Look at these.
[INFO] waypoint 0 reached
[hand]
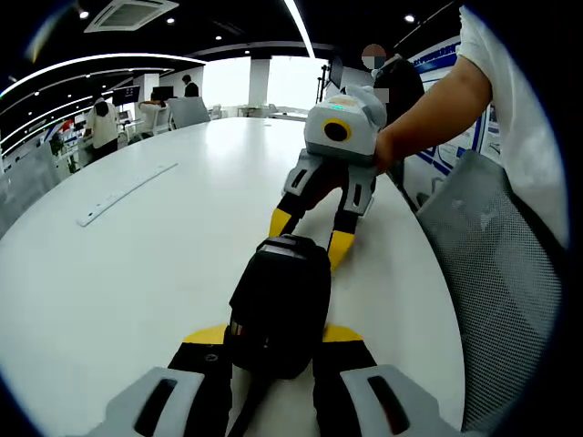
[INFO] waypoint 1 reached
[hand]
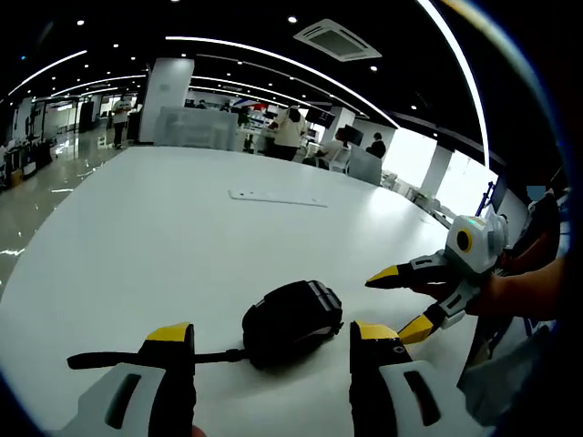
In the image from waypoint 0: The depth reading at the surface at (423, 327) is 14.1 cm.
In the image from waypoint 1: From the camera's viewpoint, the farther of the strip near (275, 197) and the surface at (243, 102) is the surface at (243, 102).
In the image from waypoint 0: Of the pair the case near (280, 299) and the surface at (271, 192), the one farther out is the surface at (271, 192).
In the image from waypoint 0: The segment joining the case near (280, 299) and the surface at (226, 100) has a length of 616.8 cm.
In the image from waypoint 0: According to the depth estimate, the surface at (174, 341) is 12.1 cm from the camera.
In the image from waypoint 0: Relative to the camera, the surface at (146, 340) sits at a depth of 11.4 cm.
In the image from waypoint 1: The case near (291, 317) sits 12.9 cm from the camera.
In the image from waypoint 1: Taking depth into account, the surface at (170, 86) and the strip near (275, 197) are 537.5 cm apart.
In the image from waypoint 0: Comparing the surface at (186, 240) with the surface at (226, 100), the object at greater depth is the surface at (226, 100).
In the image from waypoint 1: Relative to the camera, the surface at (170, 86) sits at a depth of 329.4 cm.
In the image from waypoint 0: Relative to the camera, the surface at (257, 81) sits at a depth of 421.4 cm.
